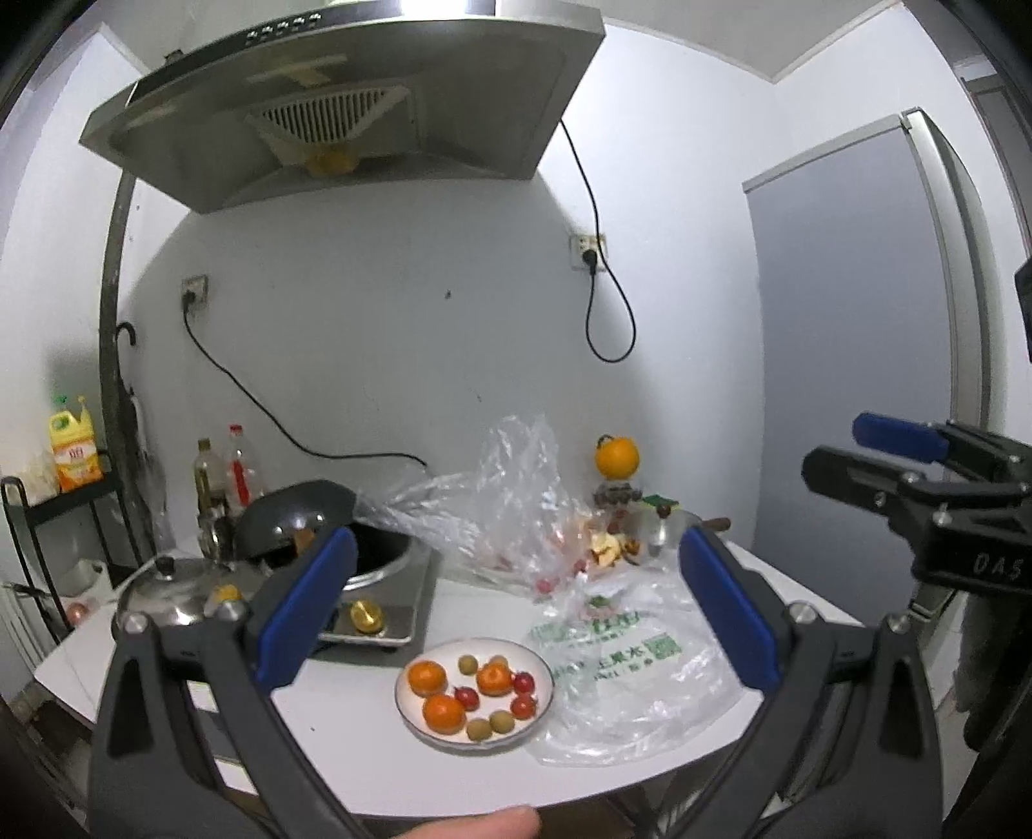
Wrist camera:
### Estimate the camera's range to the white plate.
443 millimeters.

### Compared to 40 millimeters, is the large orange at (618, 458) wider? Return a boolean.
True

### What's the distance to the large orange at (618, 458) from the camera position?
808 millimeters.

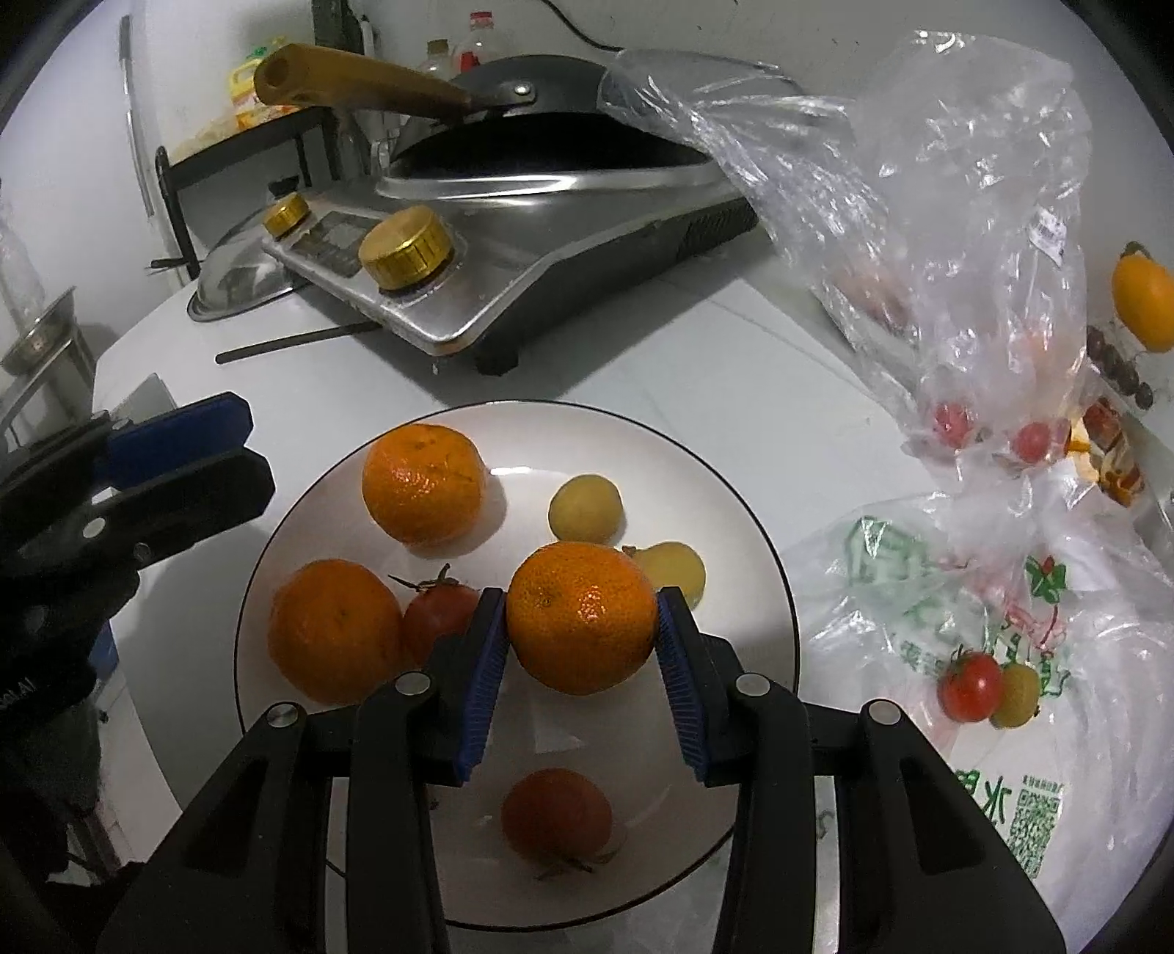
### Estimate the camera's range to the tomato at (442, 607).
122 millimeters.

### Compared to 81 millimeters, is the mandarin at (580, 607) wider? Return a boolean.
False

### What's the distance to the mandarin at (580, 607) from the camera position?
101 millimeters.

